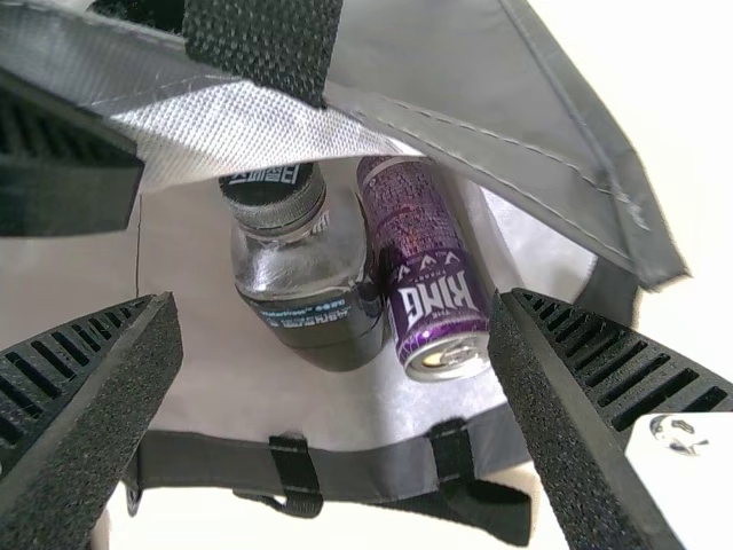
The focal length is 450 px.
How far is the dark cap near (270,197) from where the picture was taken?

~18.2 cm

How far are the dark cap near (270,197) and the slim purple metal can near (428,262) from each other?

~10.0 cm

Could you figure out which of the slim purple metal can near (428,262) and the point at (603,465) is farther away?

the slim purple metal can near (428,262)

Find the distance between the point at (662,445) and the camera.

~6.2 cm

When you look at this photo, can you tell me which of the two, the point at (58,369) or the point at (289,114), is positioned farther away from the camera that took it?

the point at (289,114)

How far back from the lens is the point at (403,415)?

~28.3 cm

